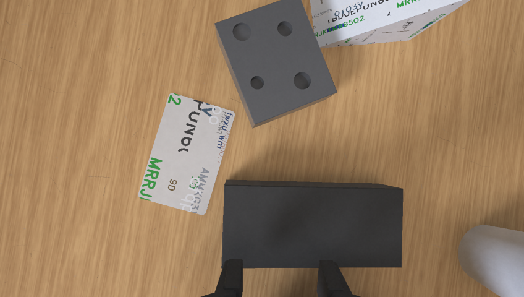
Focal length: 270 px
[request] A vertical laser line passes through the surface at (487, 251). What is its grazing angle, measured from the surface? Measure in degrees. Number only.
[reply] 5
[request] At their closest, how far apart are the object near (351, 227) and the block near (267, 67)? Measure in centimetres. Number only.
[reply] 4
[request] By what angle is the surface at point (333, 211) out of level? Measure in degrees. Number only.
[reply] 0
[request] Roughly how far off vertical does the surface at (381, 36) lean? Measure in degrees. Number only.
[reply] 0
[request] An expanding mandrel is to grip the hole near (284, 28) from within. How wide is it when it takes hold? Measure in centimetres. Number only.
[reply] 1
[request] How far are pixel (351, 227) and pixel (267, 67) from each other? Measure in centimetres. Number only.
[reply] 13
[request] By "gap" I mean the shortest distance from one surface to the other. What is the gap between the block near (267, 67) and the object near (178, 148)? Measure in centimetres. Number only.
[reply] 1
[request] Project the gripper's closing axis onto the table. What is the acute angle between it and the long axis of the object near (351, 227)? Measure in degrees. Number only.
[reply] 1
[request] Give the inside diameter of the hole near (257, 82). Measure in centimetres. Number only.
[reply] 1
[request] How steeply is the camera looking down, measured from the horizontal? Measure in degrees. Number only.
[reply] 85
